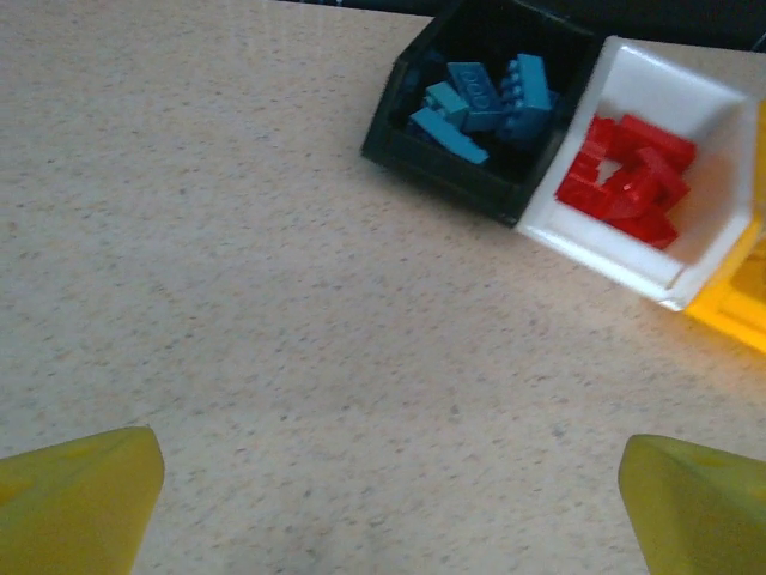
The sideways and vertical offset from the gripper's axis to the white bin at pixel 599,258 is 0.135 m to the right and 0.047 m down.
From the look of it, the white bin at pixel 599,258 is 0.301 m from the camera.
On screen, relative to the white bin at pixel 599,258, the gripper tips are lower.
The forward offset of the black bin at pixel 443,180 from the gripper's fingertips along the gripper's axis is 0.256 m.
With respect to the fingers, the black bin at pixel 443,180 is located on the right.
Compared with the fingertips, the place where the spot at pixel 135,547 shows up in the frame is lower.
